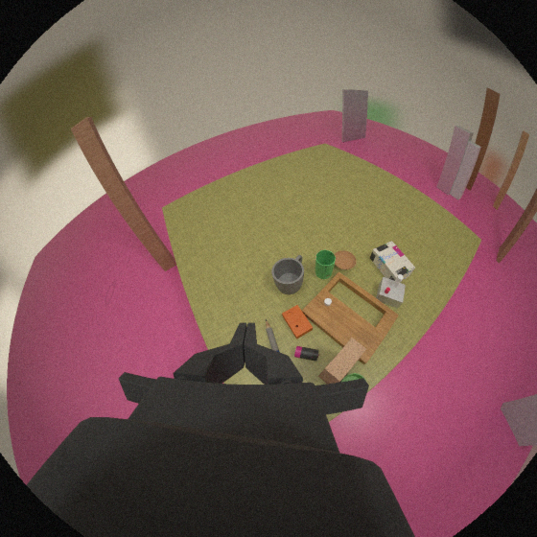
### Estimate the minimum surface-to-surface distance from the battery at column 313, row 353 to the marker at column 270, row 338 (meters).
about 0.032 m

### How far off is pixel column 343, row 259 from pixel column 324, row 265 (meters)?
about 0.062 m

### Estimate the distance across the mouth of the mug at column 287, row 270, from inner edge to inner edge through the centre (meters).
about 0.068 m

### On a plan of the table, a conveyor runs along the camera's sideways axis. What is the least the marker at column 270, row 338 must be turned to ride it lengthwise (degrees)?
about 74°

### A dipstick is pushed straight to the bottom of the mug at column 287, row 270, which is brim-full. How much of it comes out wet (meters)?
about 0.055 m

